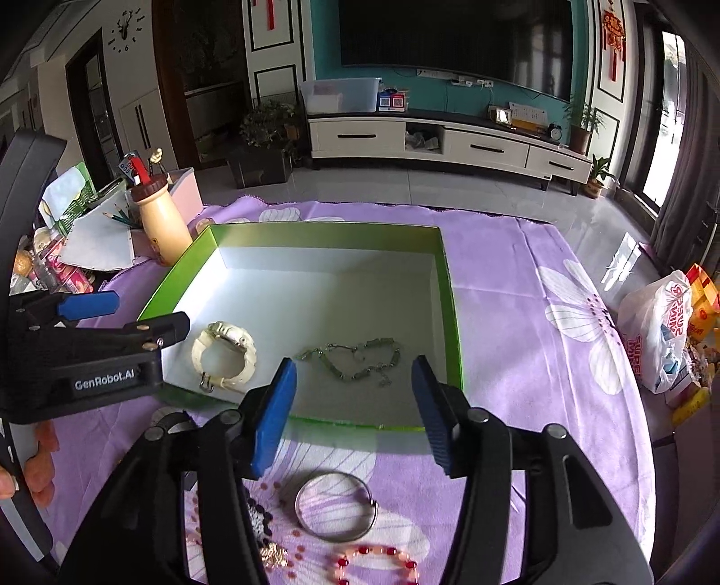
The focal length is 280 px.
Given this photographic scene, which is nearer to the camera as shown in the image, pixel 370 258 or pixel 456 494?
pixel 456 494

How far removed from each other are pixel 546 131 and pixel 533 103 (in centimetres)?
23.3

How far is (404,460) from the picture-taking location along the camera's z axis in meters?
0.19

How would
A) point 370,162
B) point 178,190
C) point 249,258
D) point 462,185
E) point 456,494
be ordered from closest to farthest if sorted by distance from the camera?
1. point 456,494
2. point 249,258
3. point 178,190
4. point 462,185
5. point 370,162

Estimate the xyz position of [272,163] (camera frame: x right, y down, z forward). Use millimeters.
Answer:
(-517, -803, 1532)

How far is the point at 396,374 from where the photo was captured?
23.9cm

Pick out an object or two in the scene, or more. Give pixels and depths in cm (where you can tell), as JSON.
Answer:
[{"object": "bead bracelet", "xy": [376, 558]}, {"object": "watch", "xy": [224, 356], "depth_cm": 25.3}, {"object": "chain necklace", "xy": [356, 360]}, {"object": "bangle", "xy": [335, 506]}, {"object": "worktop", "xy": [518, 314], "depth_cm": 28.0}, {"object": "green box", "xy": [455, 342], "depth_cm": 18.1}]

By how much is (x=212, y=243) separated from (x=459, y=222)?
0.37 metres

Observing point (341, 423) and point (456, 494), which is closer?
point (341, 423)

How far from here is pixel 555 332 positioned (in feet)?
0.84

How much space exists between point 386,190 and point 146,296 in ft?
4.57

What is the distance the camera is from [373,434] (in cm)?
14.6

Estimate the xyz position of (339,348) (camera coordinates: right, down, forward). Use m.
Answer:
(-0.016, 0.053, 0.260)

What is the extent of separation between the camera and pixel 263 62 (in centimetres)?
139.0

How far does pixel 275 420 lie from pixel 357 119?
5.756 ft

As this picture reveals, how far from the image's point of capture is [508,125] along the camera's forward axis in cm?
143.5

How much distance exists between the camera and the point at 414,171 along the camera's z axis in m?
1.69

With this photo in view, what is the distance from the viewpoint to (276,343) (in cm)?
26.8
